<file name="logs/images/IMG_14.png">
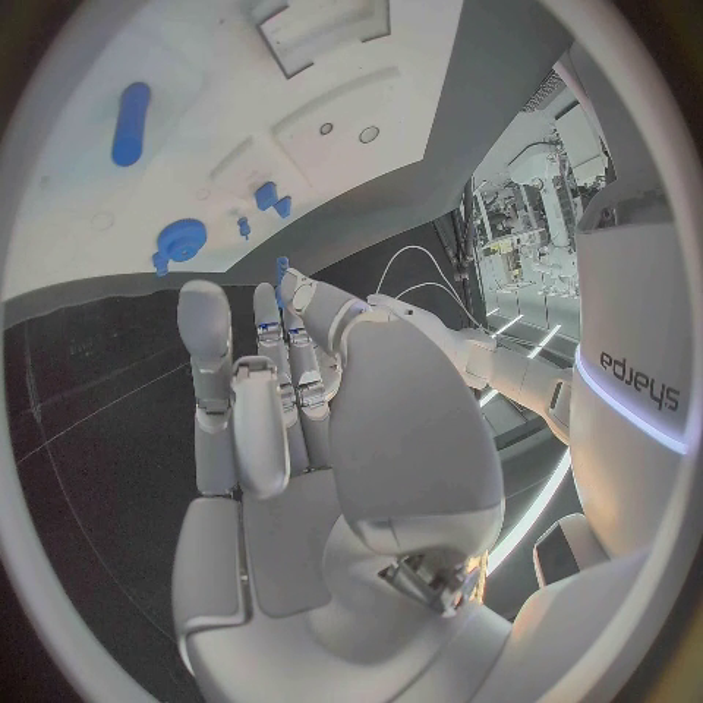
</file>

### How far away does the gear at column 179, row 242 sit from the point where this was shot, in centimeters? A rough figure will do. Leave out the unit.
16

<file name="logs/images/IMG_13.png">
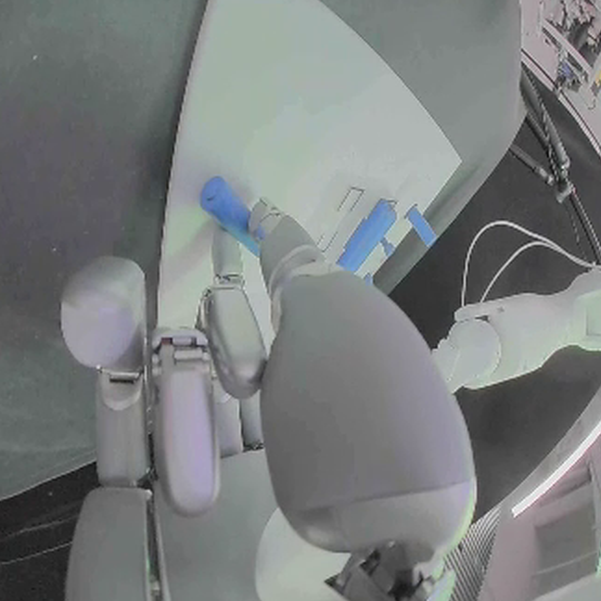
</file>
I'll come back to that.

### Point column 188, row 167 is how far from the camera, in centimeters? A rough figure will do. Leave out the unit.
9

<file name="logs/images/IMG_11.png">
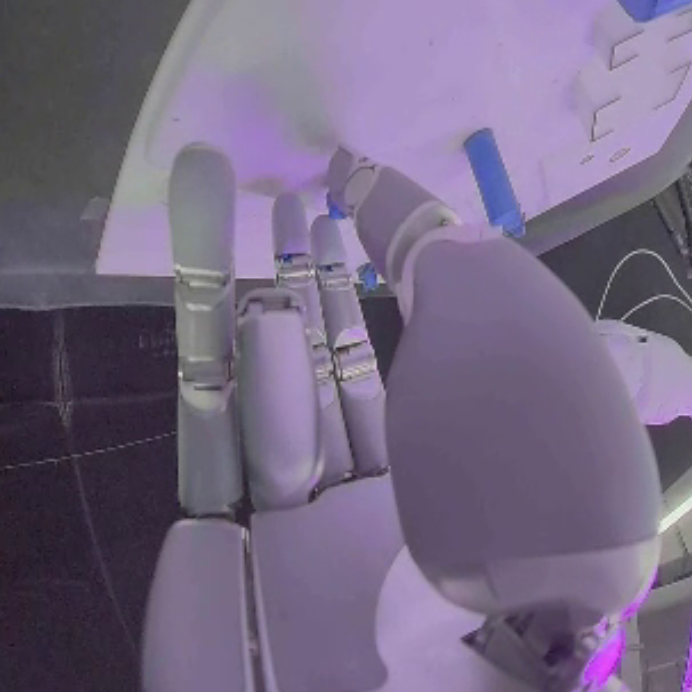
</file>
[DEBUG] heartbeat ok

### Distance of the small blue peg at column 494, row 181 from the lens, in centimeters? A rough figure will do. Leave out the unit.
12

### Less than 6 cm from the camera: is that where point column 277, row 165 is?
no

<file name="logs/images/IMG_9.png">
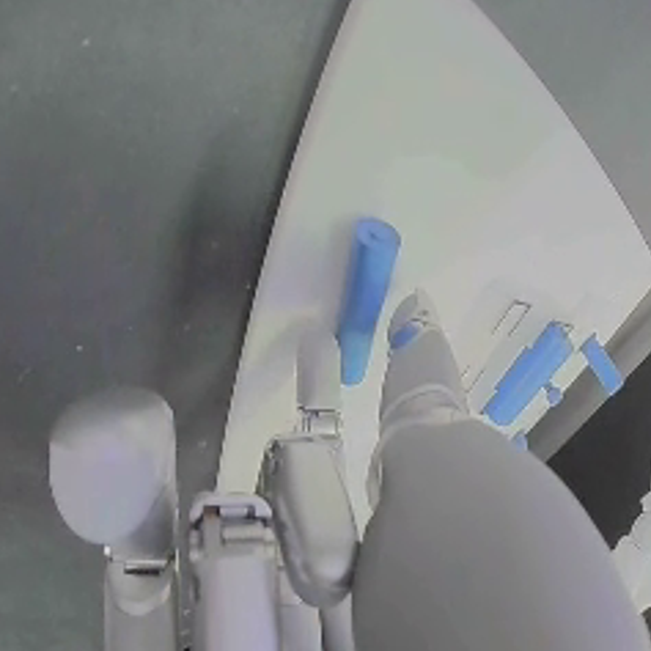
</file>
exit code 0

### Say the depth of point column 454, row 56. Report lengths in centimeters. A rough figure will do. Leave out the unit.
9

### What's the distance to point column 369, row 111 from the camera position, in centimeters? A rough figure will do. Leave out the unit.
9

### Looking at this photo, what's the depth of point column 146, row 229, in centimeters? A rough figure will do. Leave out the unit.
9

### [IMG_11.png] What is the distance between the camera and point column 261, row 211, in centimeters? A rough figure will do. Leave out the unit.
17

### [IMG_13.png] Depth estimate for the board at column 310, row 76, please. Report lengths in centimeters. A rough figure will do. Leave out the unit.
10

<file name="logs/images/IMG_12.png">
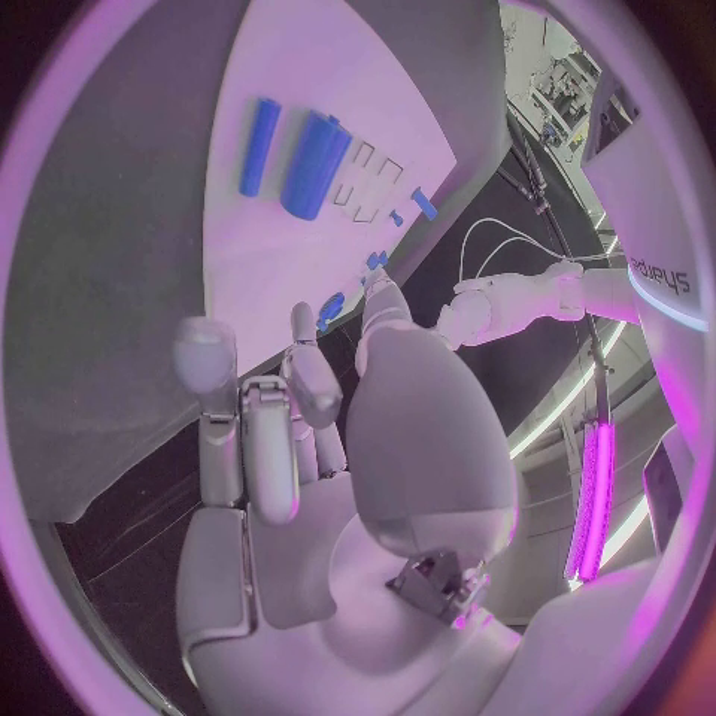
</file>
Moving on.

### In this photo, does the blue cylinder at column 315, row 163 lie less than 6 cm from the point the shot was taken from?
no

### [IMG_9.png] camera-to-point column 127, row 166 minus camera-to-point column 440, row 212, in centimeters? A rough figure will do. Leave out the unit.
-5

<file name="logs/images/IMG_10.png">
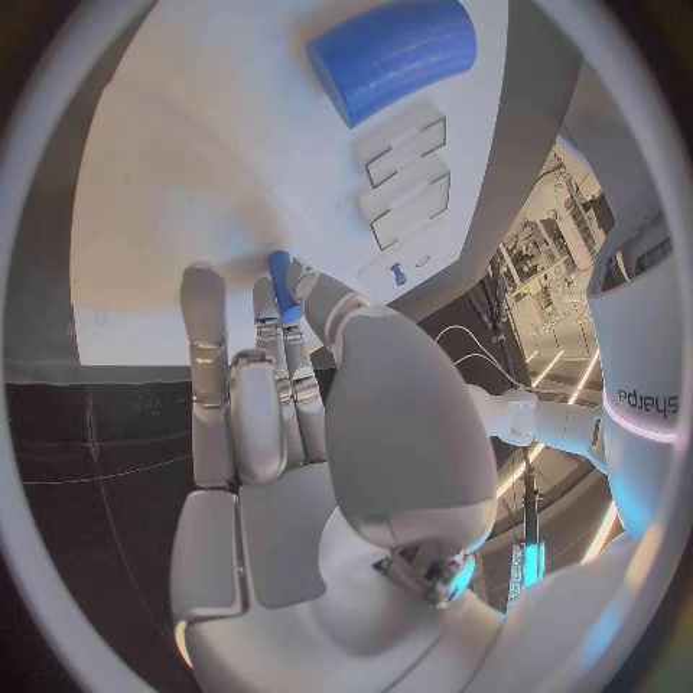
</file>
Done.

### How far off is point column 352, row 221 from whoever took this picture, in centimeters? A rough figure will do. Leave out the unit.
14

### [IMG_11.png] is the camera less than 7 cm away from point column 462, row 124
no

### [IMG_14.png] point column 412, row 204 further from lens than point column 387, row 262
no

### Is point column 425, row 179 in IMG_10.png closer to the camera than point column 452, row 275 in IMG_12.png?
yes

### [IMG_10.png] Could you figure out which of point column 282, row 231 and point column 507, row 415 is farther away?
point column 507, row 415

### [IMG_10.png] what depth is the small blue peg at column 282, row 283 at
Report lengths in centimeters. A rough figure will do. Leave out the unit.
12

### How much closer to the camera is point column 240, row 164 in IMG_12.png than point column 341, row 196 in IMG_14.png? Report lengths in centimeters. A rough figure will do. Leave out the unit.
19

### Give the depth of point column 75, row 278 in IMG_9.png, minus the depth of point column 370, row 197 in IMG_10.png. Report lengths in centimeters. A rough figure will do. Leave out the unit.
-3

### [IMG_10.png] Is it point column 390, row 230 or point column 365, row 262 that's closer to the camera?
point column 390, row 230

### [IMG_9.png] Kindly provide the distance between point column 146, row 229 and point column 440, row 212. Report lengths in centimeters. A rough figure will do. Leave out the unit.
9

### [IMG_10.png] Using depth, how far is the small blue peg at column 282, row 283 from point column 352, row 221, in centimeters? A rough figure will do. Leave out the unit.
7

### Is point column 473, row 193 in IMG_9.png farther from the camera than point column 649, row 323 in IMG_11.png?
no

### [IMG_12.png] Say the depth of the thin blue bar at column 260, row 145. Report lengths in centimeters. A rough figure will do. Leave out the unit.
8

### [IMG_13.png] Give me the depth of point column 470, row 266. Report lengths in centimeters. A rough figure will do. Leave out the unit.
67

